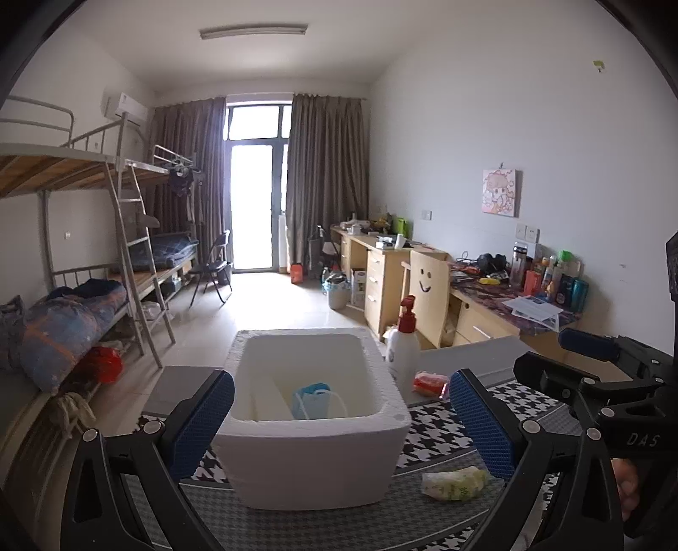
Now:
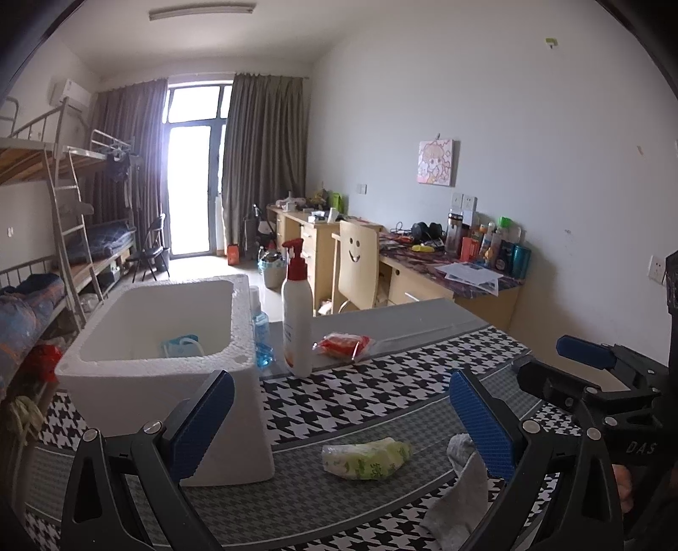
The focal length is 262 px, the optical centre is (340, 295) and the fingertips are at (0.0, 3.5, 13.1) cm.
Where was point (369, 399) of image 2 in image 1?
[455, 433]
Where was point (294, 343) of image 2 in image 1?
[398, 385]
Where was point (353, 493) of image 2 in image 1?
[443, 511]
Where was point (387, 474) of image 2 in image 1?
[471, 495]
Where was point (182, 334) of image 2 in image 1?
[313, 382]
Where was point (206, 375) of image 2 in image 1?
[376, 432]
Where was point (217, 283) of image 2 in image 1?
[344, 337]
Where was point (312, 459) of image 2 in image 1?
[411, 484]
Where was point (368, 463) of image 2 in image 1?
[458, 487]
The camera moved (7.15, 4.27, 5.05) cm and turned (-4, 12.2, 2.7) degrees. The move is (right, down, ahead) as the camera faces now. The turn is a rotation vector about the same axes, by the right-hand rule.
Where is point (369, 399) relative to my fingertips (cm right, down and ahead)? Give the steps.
Match in image 1: (455, 433)
Lens distortion: too large to triangulate
Estimated depth ≈ 32.8 cm
Right of the camera ≈ 3.8 cm
Down from the camera ≈ 13.9 cm
Offset = (right, down, depth) - fingertips = (3.8, 13.9, 32.8) - (0.0, 3.5, 13.1) = (3.8, 10.4, 19.7) cm
If I closed now, would that point be between the fingertips? no
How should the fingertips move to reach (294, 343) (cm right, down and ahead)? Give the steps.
Match in image 1: (398, 385)
Lens distortion: too large to triangulate
Estimated depth ≈ 33.6 cm
Right of the camera ≈ -6.0 cm
Down from the camera ≈ 6.3 cm
Offset = (right, down, depth) - fingertips = (-6.0, 6.3, 33.6) - (0.0, 3.5, 13.1) = (-6.0, 2.8, 20.5) cm
If I closed now, would that point be between the fingertips? no
